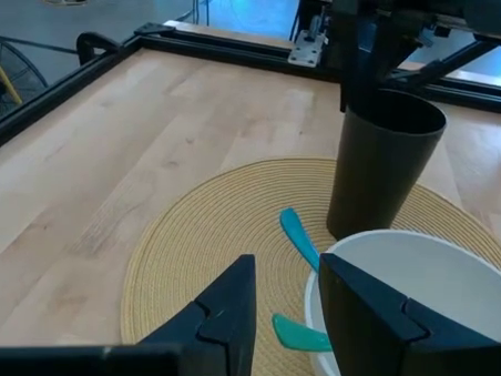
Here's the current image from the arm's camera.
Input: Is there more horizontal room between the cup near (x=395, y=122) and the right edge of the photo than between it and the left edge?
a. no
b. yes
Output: a. no
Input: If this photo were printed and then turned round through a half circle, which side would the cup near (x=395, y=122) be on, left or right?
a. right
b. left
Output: b. left
